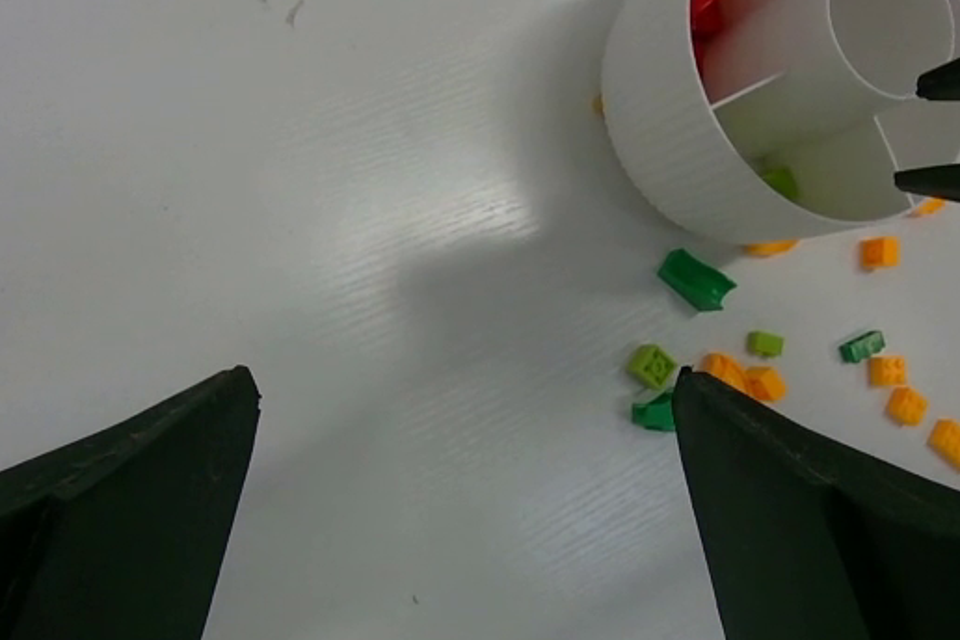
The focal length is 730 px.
If the small orange brick near (906, 406) slid straight toward the gripper, which way would it move across this image, right or left?
Left.

Does the small orange brick near (906, 406) appear somewhere other than right of the photo's centre?
No.

